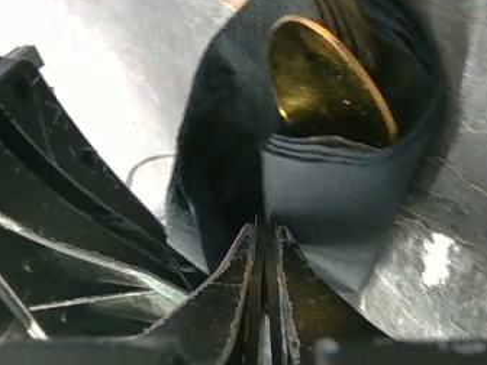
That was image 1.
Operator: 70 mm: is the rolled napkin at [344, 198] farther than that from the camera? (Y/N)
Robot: Y.
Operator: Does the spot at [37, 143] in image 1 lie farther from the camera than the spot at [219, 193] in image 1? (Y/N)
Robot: Y.
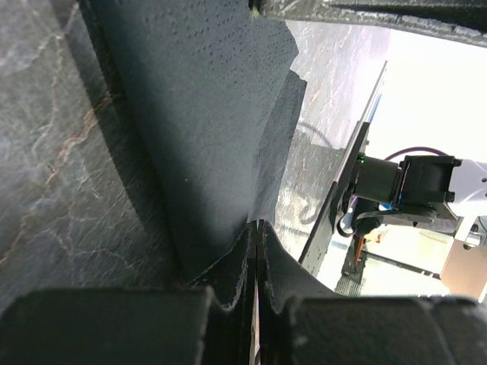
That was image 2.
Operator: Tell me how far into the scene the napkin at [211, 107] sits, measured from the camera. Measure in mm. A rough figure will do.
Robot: Approx. 98 mm.
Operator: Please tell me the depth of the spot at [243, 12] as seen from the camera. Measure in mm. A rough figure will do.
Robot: Approx. 100 mm.
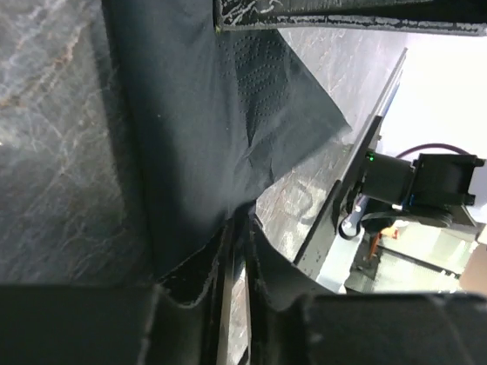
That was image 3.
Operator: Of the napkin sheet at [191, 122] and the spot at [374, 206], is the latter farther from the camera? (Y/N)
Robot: Y.
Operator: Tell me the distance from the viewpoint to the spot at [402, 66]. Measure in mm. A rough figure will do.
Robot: Approx. 643 mm.
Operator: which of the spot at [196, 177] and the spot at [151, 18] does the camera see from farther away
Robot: The spot at [196, 177].
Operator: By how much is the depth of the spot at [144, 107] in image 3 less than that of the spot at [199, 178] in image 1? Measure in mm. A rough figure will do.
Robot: 51 mm.
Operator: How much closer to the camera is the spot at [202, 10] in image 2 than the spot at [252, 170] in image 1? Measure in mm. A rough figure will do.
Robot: 58 mm.
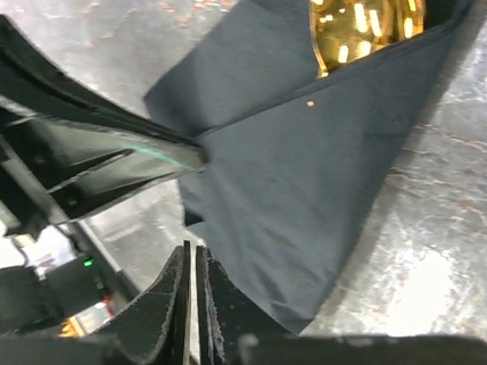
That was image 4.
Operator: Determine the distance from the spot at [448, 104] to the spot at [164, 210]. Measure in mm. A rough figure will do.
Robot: Approx. 225 mm.
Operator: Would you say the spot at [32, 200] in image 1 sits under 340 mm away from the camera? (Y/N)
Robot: Y.
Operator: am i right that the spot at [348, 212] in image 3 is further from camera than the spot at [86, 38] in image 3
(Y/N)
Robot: Y.
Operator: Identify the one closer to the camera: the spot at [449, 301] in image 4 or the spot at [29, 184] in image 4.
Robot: The spot at [449, 301] in image 4.
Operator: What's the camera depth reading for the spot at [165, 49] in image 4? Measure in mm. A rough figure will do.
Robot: Approx. 236 mm.
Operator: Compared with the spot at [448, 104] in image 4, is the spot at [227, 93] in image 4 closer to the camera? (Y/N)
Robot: N.
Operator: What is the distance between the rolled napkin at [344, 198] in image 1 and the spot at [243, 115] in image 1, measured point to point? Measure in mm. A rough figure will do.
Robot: Approx. 32 mm.
